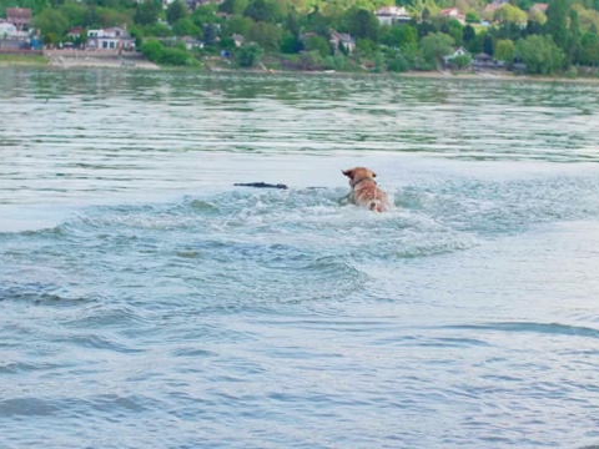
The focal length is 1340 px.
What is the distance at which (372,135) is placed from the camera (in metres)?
33.3

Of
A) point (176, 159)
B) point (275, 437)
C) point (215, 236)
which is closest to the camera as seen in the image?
point (275, 437)

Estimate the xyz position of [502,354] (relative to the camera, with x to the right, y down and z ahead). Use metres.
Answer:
(1.33, 0.86, 8.79)

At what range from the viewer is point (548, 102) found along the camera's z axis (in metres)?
67.1

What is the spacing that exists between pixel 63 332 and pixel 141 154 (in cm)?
1679

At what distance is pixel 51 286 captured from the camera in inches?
409

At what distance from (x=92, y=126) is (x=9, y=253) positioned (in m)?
22.0

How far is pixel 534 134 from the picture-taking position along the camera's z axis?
36.3 metres

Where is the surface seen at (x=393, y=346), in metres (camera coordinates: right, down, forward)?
(0.63, 0.82, 8.96)

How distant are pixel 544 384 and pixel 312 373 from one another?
141 centimetres

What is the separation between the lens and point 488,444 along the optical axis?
703 cm

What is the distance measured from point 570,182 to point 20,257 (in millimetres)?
11496

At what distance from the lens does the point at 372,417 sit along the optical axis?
7.42 metres

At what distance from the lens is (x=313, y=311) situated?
998cm

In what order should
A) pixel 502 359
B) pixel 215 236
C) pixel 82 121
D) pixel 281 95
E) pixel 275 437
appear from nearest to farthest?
pixel 275 437
pixel 502 359
pixel 215 236
pixel 82 121
pixel 281 95

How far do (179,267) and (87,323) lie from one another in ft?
7.46

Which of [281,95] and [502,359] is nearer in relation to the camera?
[502,359]

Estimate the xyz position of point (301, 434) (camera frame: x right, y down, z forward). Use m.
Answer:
(0.01, 1.12, 7.13)

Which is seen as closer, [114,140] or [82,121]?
[114,140]

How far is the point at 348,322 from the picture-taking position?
9.65m

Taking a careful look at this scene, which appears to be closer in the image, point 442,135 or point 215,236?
point 215,236

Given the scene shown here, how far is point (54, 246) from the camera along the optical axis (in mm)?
12400

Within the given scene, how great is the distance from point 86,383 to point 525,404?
8.37 feet
